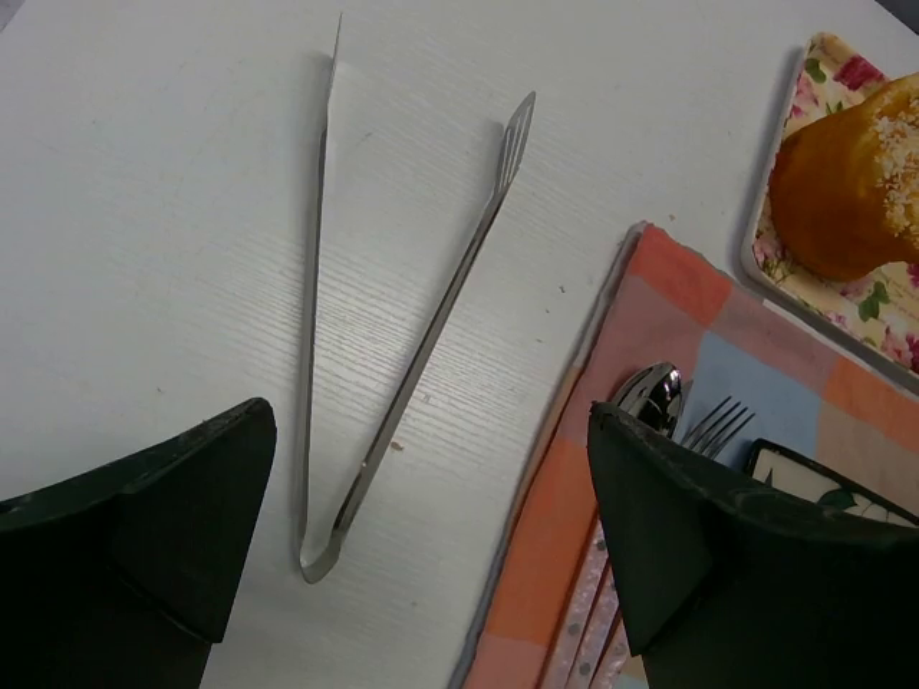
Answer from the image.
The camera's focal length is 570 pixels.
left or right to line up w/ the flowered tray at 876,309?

Right

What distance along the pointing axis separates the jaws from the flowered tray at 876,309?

20.4 cm

